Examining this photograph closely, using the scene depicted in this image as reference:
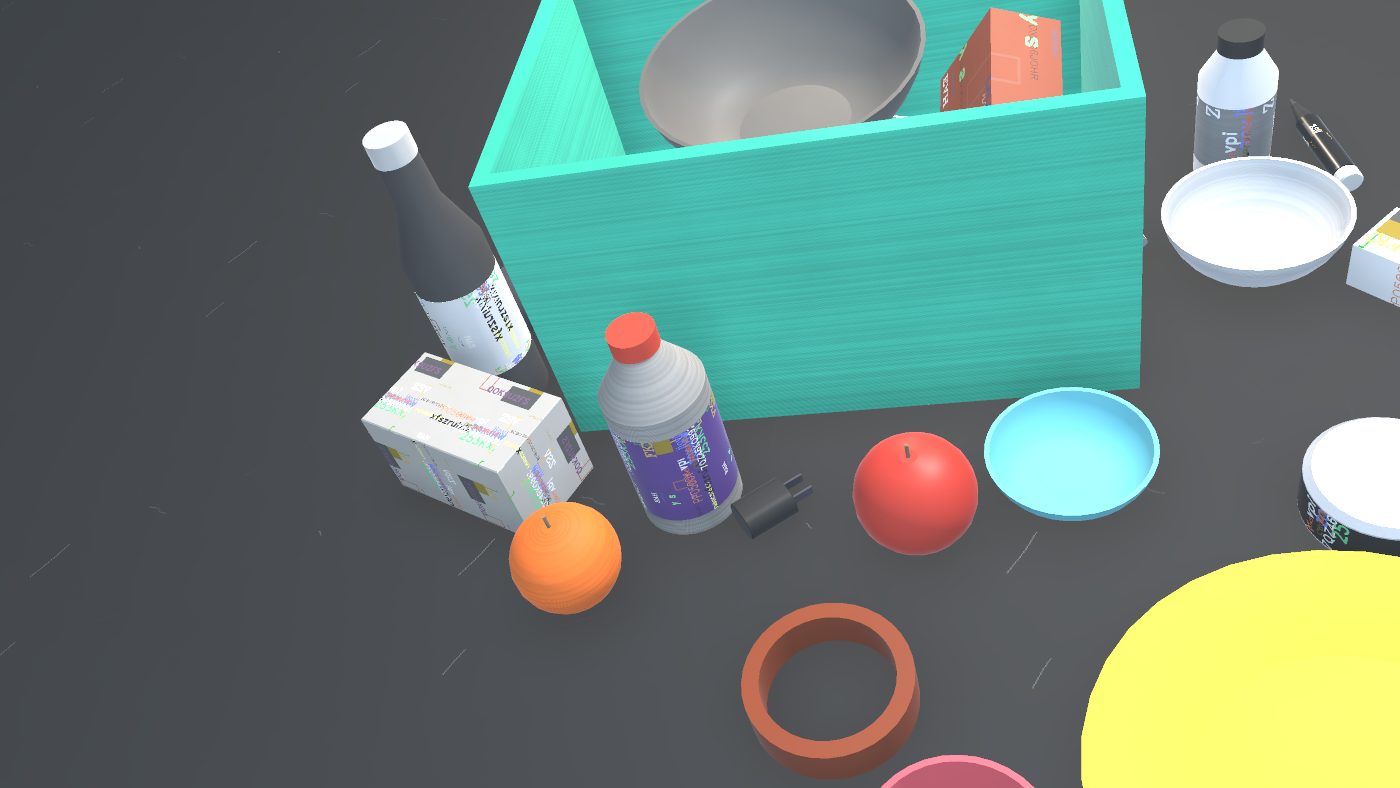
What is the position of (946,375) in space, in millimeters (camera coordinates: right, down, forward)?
(160, -12, 790)

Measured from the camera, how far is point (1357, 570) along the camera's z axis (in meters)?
0.64

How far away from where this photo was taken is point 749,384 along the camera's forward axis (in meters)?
0.82

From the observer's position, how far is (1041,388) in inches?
31.07

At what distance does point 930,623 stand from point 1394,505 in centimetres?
25.1

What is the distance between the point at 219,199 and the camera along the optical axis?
1.23 m

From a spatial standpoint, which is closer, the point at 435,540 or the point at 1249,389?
the point at 1249,389

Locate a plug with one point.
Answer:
(768, 506)

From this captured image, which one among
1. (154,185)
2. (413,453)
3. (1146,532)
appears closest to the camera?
(1146,532)

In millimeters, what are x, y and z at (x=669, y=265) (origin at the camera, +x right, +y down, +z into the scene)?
(-19, -79, 748)

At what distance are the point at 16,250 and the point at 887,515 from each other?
1.01 m

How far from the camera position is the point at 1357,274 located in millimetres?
785

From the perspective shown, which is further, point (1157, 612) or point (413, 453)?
point (413, 453)

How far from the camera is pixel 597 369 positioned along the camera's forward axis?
0.82 metres

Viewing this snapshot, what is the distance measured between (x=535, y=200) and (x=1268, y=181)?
508 mm

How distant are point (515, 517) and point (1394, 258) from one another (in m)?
0.58

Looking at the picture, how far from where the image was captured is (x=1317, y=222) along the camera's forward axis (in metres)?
0.82

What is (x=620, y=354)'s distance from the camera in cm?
69.8
